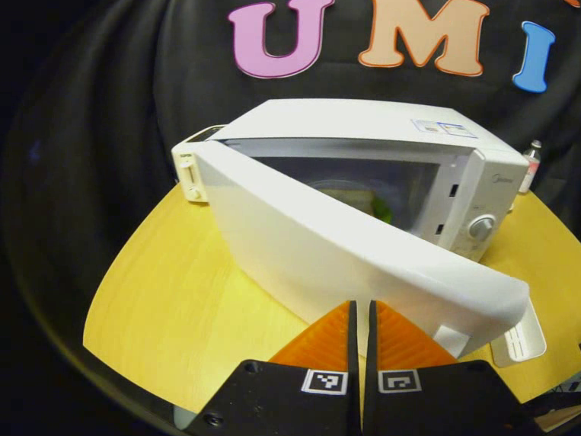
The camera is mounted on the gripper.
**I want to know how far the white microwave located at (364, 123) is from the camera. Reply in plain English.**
The white microwave located at (364, 123) sits about 0.270m away.

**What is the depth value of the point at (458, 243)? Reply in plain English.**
About 0.278m from the camera.

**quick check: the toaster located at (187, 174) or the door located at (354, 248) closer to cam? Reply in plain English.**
the door

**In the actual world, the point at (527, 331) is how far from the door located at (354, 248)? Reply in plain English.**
approx 0.330m

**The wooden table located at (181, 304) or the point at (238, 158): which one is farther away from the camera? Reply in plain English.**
The wooden table located at (181, 304) is deeper.

